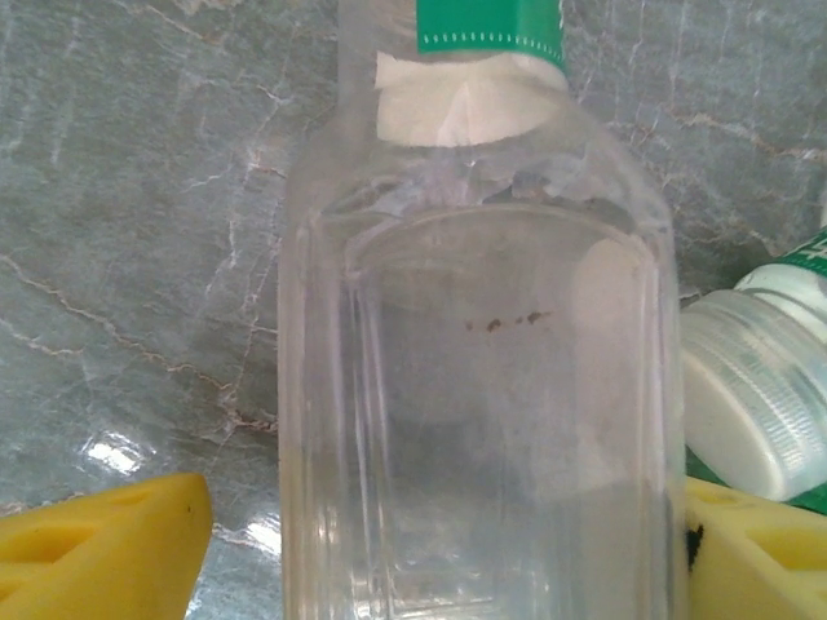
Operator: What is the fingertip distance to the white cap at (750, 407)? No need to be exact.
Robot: About 6 cm
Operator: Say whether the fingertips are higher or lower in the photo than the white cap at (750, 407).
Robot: Lower
